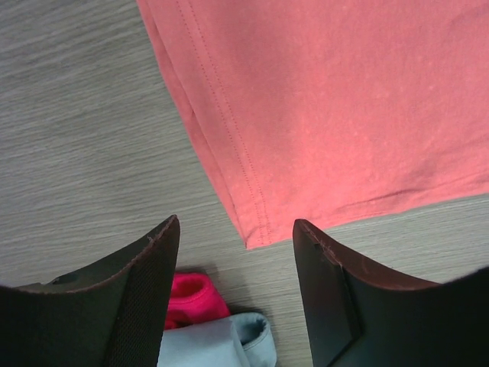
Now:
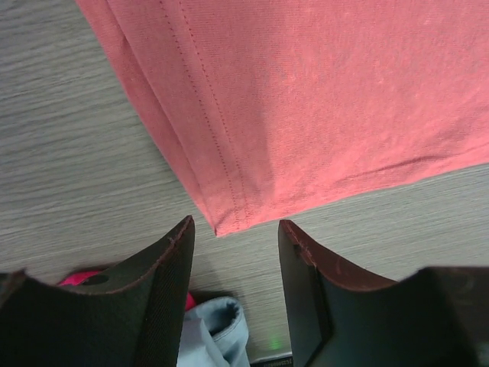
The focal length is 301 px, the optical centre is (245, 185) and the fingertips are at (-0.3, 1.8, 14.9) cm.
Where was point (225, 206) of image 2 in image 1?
[252, 224]
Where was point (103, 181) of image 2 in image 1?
[171, 201]
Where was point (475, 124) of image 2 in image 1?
[439, 164]
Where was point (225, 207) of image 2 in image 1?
[253, 225]
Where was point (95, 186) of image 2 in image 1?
[166, 204]
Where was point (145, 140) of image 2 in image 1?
[201, 172]
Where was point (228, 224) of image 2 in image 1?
[255, 239]
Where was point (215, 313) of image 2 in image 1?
[247, 327]
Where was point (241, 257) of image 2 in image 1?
[268, 274]
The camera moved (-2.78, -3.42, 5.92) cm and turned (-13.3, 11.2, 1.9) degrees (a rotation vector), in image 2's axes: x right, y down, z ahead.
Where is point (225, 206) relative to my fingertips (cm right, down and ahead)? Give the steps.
Same point in image 1: (252, 224)
Lens distortion: small
Without the rotation = (252, 224) rotated by (13.3, -11.2, -1.9) degrees = (193, 154)
Shift in y = 154 - 206 = -52 px
Pixels from centre = 154 - 185 = -31 px
Depth = (focal length × move down - pixels from centre × move ahead) / shift = (301 × (-3.42) - (-31) × 5.92) / (-52) = (-1029.42 - (-183.52)) / (-52) = -845.9 / (-52) = 16.3 cm
Right of the camera = (x - centre x) × depth / focal length = (225 - 245) × 16.3 / 301 = -1.1 cm
Down from the camera = (y - centre y) × depth / focal length = (206 - 185) × 16.3 / 301 = 1.1 cm
Offset = (right, down, depth) - fingertips = (-1.1, 1.1, 16.3) - (-0.3, 1.8, 14.9) = (-0.8, -0.7, 1.4) cm
Between the fingers? maybe
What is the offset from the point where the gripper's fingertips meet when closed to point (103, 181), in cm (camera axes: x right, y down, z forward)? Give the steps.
Same point in image 1: (171, 201)
Lens distortion: small
Without the rotation = (171, 201) rotated by (13.3, -11.2, -1.9) degrees = (102, 133)
Shift in y = 133 - 181 = -48 px
Pixels from centre = 133 - 185 = -52 px
Depth = (focal length × move down - pixels from centre × move ahead) / shift = (301 × (-3.42) - (-52) × 5.92) / (-48) = (-1029.42 - (-307.84)) / (-48) = -721.58 / (-48) = 15.0 cm
Right of the camera = (x - centre x) × depth / focal length = (103 - 245) × 15.0 / 301 = -7.1 cm
Down from the camera = (y - centre y) × depth / focal length = (181 - 185) × 15.0 / 301 = -0.2 cm
Offset = (right, down, depth) - fingertips = (-7.1, -0.2, 15.0) - (-0.3, 1.8, 14.9) = (-6.8, -2.0, 0.1) cm
Between the fingers? no
